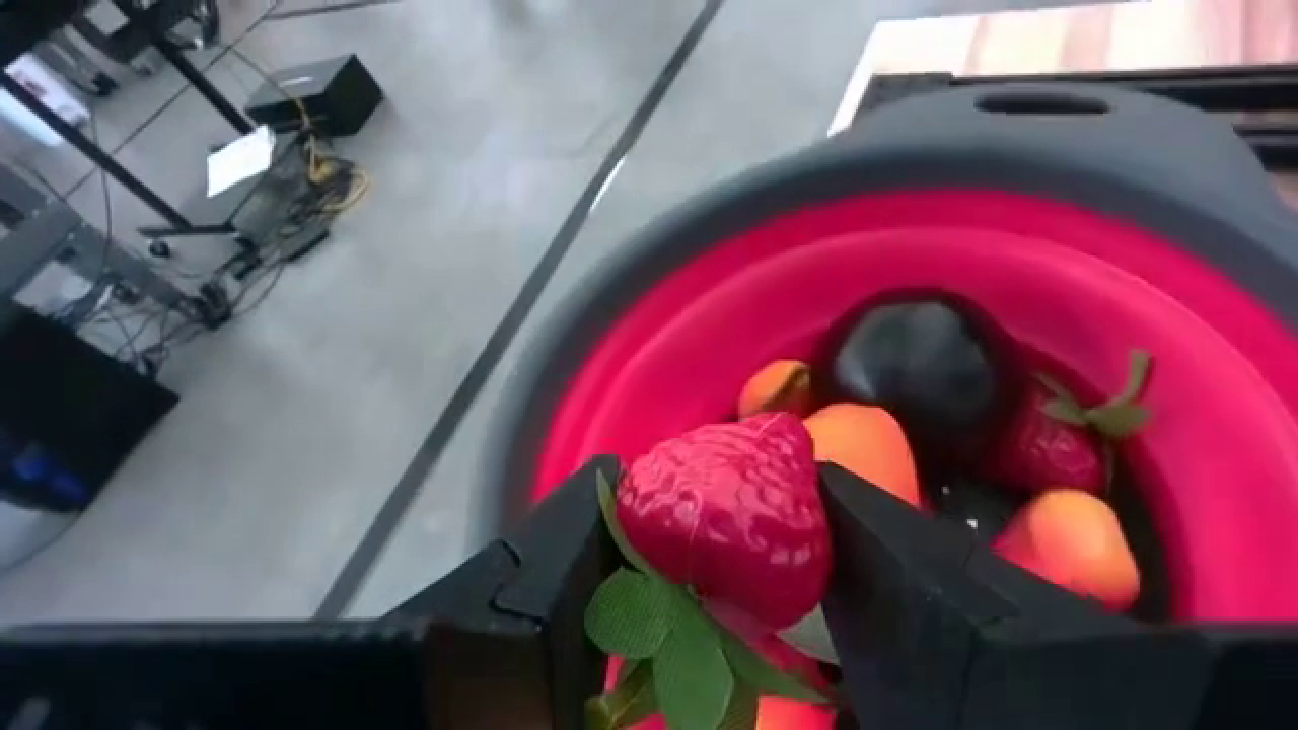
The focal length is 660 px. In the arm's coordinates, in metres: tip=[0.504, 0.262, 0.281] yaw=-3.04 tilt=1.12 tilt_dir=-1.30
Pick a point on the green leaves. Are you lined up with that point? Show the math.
Green leaves: at (660, 629)
Spot straight below the gripper: (715, 485)
Offset right in the image ≈ -0.006 m
Offset up in the image ≈ -0.028 m
Image right, in the arm's axes = (cos(yaw), sin(yaw)) = (cos(-3.04), sin(-3.04)) = (-0.995, -0.101)
Image up, in the arm's axes = (-sin(yaw), cos(yaw)) = (0.101, -0.995)
Move = offset right * image right + offset up * image up = -0.006 * (-0.995, -0.101) + (-0.028) * (0.101, -0.995) = (0.003, 0.028) m
Target = tip + move = (0.504, 0.262) + (0.003, 0.028) = (0.507, 0.290) m
Length of the move = sqrt(0.003^2 + 0.028^2) = 0.028 m
Lined up (within 0.02 m)? 0.028 >= 0.02, so no
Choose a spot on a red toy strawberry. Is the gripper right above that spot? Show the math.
Red toy strawberry: at (729, 509)
Spot straight below the gripper: (715, 485)
Offset right in the image ≈ 0.006 m
Offset up in the image ≈ -0.017 m
Image right, in the arm's axes = (cos(yaw), sin(yaw)) = (cos(-3.04), sin(-3.04)) = (-0.995, -0.101)
Image up, in the arm's axes = (-sin(yaw), cos(yaw)) = (0.101, -0.995)
Move = offset right * image right + offset up * image up = 0.006 * (-0.995, -0.101) + (-0.017) * (0.101, -0.995) = (-0.008, 0.016) m
Target = tip + move = (0.504, 0.262) + (-0.008, 0.016) = (0.496, 0.278) m
Length of the move = sqrt((-0.008)^2 + 0.016^2) = 0.018 m
Lined up (within 0.02 m)? 0.018 < 0.02, so yes
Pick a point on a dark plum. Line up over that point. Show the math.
Dark plum: at (923, 366)
Spot straight below the gripper: (715, 485)
Offset right in the image ≈ 0.046 m
Offset up in the image ≈ 0.057 m
Image right, in the arm's axes = (cos(yaw), sin(yaw)) = (cos(-3.04), sin(-3.04)) = (-0.995, -0.101)
Image up, in the arm's axes = (-sin(yaw), cos(yaw)) = (0.101, -0.995)
Move = offset right * image right + offset up * image up = 0.046 * (-0.995, -0.101) + 0.057 * (0.101, -0.995) = (-0.040, -0.061) m
Target = tip + move = (0.504, 0.262) + (-0.040, -0.061) = (0.464, 0.201) m
Length of the move = sqrt((-0.040)^2 + (-0.061)^2) = 0.073 m
Lined up already (within 0.02 m)? 0.073 >= 0.02, so no
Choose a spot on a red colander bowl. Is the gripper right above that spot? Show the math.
Red colander bowl: at (611, 345)
Spot straight below the gripper: (715, 485)
Offset right in the image ≈ -0.038 m
Offset up in the image ≈ 0.081 m
Image right, in the arm's axes = (cos(yaw), sin(yaw)) = (cos(-3.04), sin(-3.04)) = (-0.995, -0.101)
Image up, in the arm's axes = (-sin(yaw), cos(yaw)) = (0.101, -0.995)
Move = offset right * image right + offset up * image up = -0.038 * (-0.995, -0.101) + 0.081 * (0.101, -0.995) = (0.046, -0.077) m
Target = tip + move = (0.504, 0.262) + (0.046, -0.077) = (0.550, 0.185) m
Length of the move = sqrt(0.046^2 + (-0.077)^2) = 0.090 m
Lined up (within 0.02 m)? 0.090 >= 0.02, so no
